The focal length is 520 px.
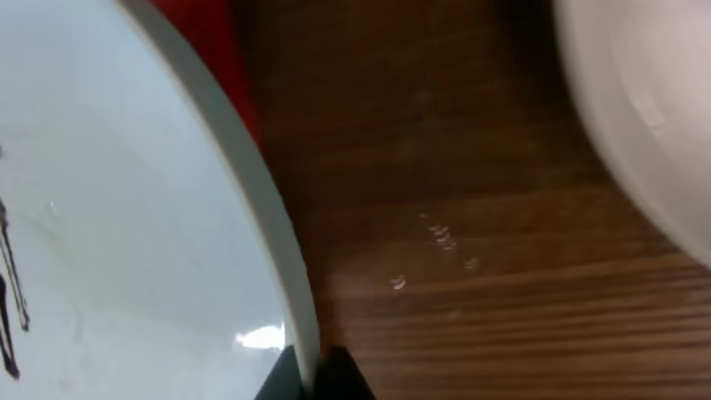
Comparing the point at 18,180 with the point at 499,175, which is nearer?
the point at 18,180

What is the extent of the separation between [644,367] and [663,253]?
3.8 cm

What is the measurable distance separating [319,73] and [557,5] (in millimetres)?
69

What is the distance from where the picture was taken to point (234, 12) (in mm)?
161

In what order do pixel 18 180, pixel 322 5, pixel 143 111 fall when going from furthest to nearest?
1. pixel 322 5
2. pixel 18 180
3. pixel 143 111

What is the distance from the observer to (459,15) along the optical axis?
0.480 feet

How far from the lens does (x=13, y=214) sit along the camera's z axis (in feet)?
0.453

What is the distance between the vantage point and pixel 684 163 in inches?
5.60

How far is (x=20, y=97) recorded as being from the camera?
0.404ft

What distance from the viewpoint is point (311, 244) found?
0.594ft

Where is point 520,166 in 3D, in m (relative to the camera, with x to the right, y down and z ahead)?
(0.048, -0.010, 0.156)

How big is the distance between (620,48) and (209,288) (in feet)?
0.394

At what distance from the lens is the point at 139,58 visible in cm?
10.8

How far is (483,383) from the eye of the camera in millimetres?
182

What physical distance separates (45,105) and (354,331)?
0.123 metres

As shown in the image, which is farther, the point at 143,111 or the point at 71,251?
the point at 71,251

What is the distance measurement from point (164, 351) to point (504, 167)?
0.354 ft

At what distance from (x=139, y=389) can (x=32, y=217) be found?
2.18 inches

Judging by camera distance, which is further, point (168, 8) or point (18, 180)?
point (168, 8)

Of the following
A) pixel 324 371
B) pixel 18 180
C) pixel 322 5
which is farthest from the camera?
pixel 322 5

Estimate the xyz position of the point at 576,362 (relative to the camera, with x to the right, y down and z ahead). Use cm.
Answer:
(6.9, 5.1, 17.2)

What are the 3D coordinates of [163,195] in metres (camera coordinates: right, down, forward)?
(-0.045, -0.001, 0.120)

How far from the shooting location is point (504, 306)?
171 millimetres
